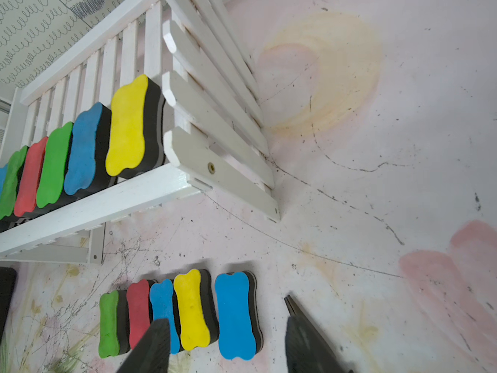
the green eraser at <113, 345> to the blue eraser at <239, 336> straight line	173 millimetres
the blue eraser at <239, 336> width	38 millimetres
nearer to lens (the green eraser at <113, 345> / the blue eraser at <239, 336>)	The blue eraser
